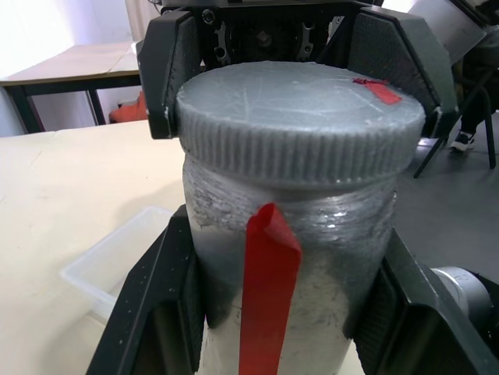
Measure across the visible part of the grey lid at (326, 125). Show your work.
True size ≈ 4.5 cm
Edge pixels: (178, 118), (420, 131)
Size in pixels = sqrt((420 - 178)^2 + (131 - 118)^2) = 242 px
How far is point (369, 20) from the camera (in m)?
0.08
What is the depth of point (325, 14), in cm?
9.3
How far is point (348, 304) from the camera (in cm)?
6.4
